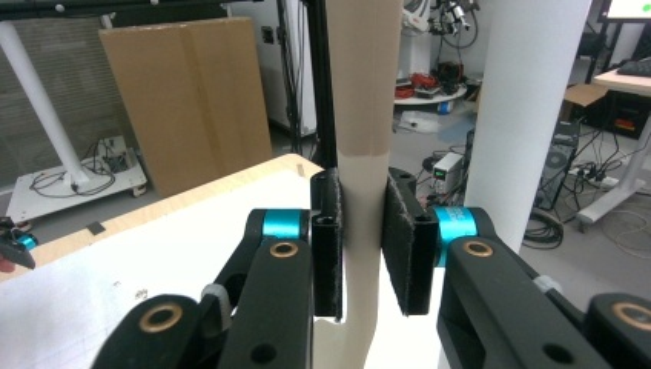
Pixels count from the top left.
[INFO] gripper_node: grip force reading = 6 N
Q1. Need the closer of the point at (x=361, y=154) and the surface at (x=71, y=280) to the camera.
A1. the point at (x=361, y=154)

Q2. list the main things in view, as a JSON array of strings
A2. ["black gripper fingers with blue bands", "beige column-like object between the fingers", "white cylindrical post", "large cardboard box", "table with white surface", "cables", "lab equipment in background"]

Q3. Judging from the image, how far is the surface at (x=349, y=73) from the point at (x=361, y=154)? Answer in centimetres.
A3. 2.1 cm

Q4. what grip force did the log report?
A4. 6 N

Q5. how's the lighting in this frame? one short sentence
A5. The scene is brightly lit, with the white tabletop looking washed out.

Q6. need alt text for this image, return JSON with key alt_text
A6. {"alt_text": "Wrist camera view of a black two-finger gripper with blue bands around a beige upright object, over a white tabletop in a cluttered lab."}

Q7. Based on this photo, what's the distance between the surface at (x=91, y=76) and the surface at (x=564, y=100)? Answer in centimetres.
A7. 298.6 cm

